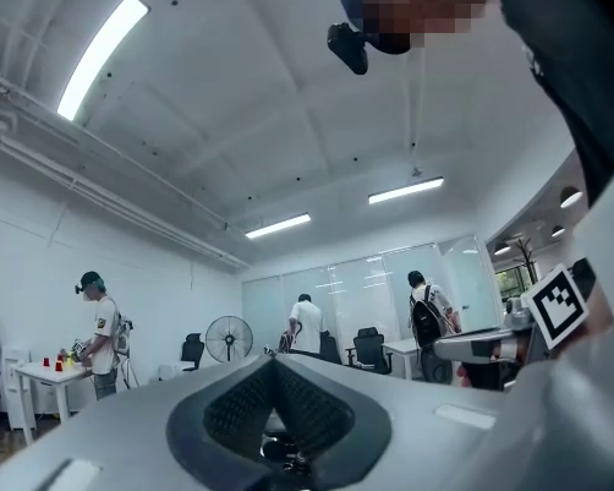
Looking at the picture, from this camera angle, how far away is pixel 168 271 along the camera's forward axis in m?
2.70

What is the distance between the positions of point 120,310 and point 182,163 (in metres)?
2.54

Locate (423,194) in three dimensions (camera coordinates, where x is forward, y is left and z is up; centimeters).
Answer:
(399.4, -268.9, 120.5)

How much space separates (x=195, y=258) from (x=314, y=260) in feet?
8.71

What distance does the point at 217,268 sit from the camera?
157.33 inches

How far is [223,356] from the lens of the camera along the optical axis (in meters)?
2.52

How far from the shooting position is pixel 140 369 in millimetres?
1622

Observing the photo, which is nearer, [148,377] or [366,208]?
[148,377]

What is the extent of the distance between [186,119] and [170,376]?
3668 millimetres

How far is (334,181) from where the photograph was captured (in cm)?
334.4

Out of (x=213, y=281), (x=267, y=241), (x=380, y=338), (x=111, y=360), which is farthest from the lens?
(x=267, y=241)

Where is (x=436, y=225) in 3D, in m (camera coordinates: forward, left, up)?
(3.702, -2.776, 0.465)

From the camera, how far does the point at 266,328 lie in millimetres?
3870

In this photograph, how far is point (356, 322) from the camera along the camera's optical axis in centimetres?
347.5

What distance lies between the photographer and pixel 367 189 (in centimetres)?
387.6

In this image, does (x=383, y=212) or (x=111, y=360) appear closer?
(x=111, y=360)

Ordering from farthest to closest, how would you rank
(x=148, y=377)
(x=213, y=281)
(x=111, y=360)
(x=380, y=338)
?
(x=213, y=281) > (x=380, y=338) > (x=148, y=377) > (x=111, y=360)

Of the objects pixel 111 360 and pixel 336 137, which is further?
pixel 336 137

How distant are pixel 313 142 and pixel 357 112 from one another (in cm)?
82.0

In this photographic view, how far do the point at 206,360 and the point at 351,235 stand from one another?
4.12 meters

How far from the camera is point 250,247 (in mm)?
4829

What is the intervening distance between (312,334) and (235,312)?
2.52 metres

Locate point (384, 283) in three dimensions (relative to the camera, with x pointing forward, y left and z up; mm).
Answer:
(3628, -1585, -736)
